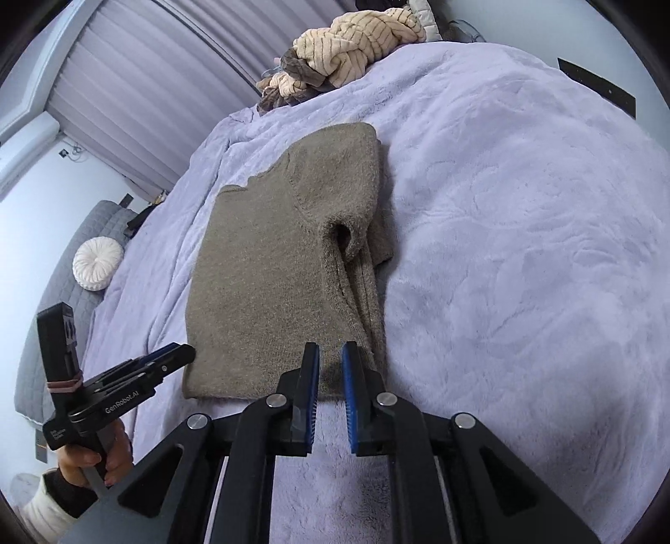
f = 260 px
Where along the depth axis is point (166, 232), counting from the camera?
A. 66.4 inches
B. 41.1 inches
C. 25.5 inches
C
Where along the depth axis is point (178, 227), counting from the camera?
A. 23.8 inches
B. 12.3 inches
A
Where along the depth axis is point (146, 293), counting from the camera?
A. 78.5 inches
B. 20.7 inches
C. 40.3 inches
B
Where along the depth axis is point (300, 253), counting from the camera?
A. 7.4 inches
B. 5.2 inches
A
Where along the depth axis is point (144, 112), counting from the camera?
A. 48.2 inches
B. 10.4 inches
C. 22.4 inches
A
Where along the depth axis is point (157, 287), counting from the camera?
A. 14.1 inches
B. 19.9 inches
B
